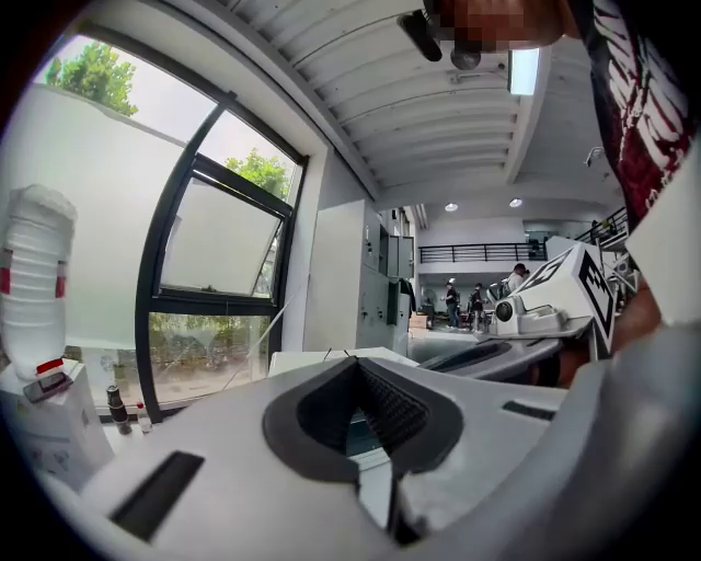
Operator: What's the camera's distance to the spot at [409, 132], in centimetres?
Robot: approximately 134.8 cm
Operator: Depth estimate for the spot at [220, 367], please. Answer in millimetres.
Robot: approximately 919 mm
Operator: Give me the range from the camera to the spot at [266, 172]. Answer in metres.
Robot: approximately 1.188 m
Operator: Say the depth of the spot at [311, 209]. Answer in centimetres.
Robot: approximately 128.3 cm
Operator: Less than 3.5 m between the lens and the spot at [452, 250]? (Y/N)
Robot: N
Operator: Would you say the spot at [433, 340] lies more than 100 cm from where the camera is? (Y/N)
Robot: Y
